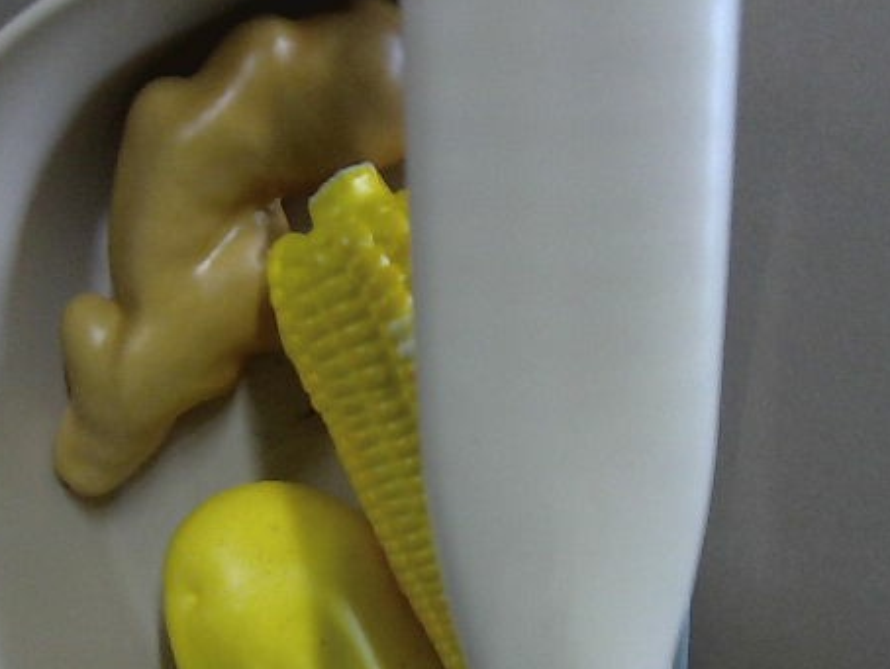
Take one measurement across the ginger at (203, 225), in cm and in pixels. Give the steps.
Real size ≈ 13.0 cm
Opposite edges: (55, 449), (352, 2)
Size in pixels = √((352 - 55)² + (449 - 2)²) = 537 px
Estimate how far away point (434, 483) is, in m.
0.119
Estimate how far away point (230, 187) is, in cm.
20.2
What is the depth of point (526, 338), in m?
0.107
